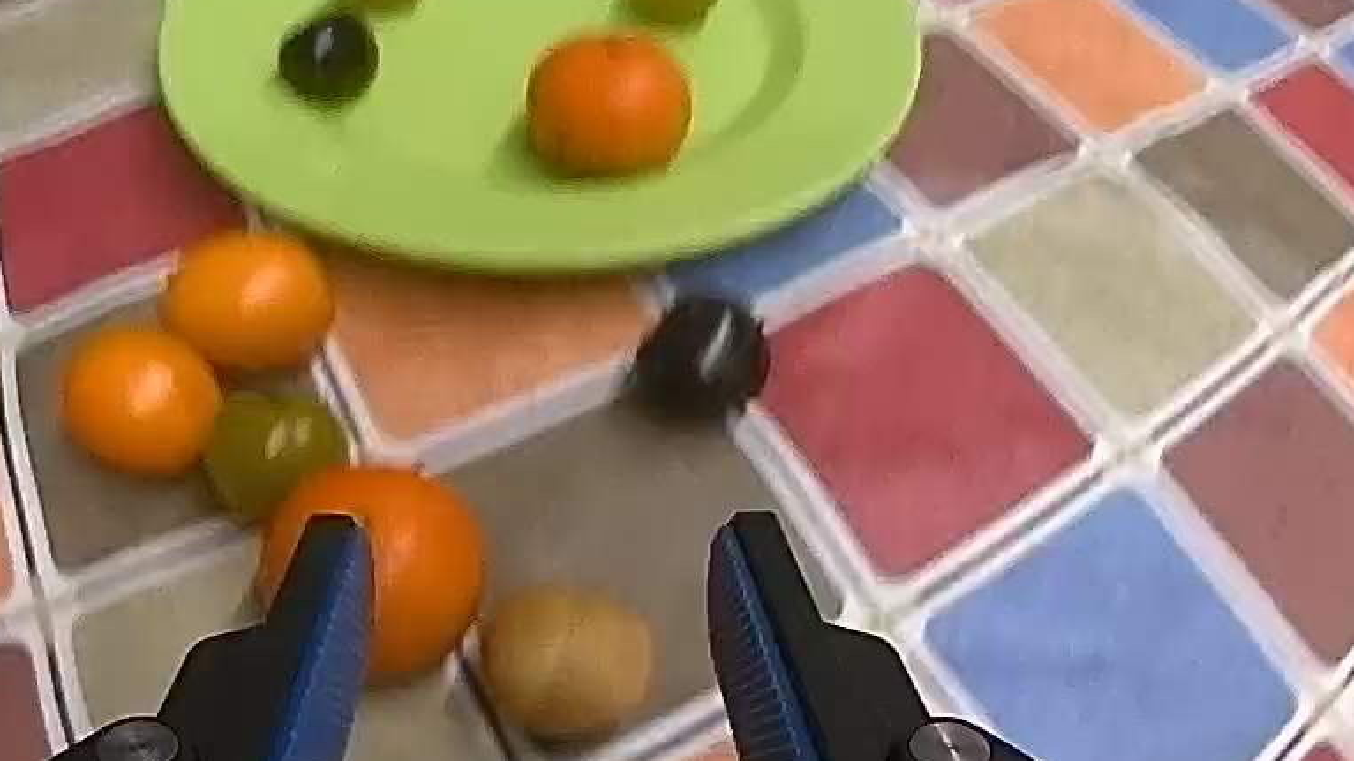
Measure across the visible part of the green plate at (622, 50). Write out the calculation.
Real span ≈ 21.4 cm
Edge pixels: (159, 50), (918, 50)
Span in pixels = 918 - 159 = 759 px
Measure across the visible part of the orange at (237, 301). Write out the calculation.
Real span ≈ 3.7 cm
Edge pixels: (161, 301), (332, 301)
Span in pixels = 332 - 161 = 171 px
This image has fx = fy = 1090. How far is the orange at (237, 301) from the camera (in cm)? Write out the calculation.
Distance from the camera = focal length * real span / span in pixels = 1090 * 3.7 / 171 = 23.6 cm
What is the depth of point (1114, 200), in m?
0.278
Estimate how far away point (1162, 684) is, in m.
0.182
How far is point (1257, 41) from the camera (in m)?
0.339
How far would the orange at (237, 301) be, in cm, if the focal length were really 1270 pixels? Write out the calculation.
Distance from the camera = focal length * real span / span in pixels = 1270 * 3.7 / 171 = 27.5 cm
